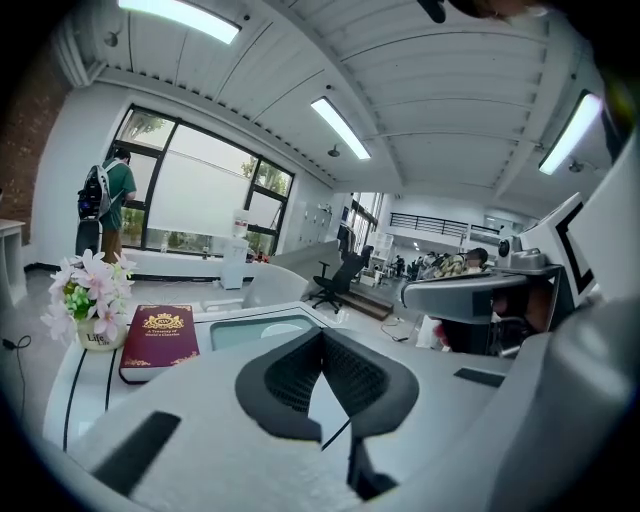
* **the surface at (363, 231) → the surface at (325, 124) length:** 3735 millimeters
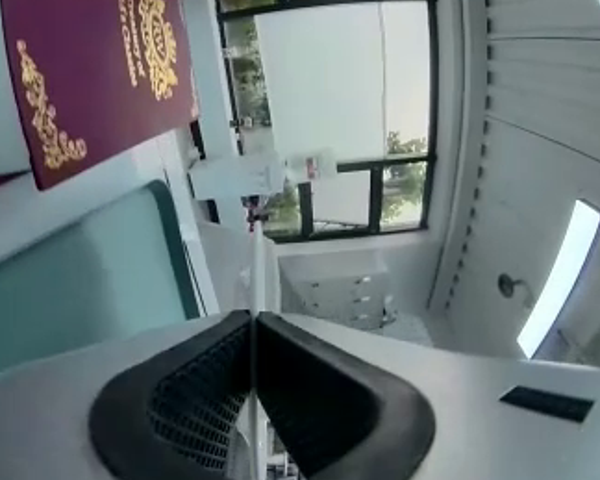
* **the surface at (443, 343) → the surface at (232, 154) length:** 3580 millimeters
